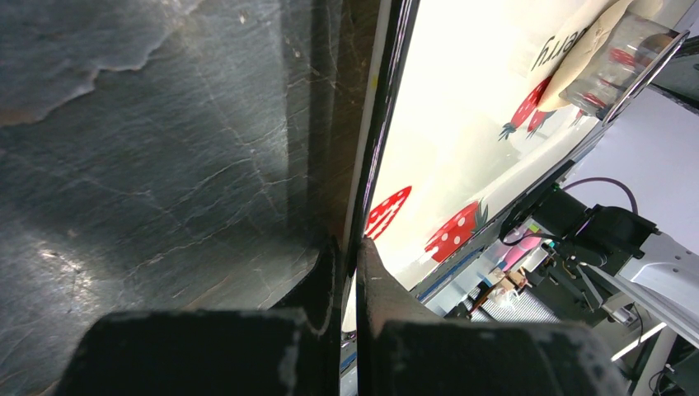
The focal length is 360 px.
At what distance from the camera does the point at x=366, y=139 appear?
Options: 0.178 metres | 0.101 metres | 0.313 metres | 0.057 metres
0.101 metres
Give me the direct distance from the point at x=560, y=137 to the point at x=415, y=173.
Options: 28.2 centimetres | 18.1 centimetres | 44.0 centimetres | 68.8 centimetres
28.2 centimetres
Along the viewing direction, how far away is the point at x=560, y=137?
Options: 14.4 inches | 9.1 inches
14.4 inches
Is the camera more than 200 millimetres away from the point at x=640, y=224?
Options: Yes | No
Yes
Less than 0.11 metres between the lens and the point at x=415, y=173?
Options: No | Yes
No
